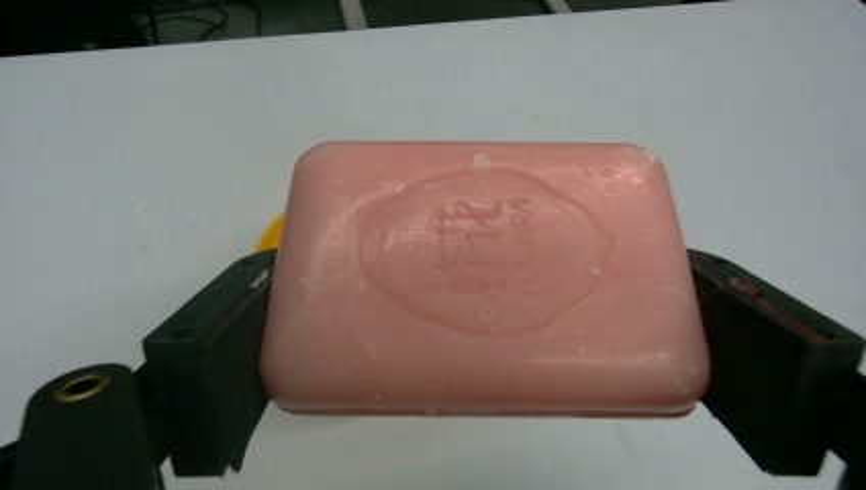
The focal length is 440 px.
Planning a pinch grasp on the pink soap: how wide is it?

49 millimeters

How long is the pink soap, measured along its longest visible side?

72 millimeters

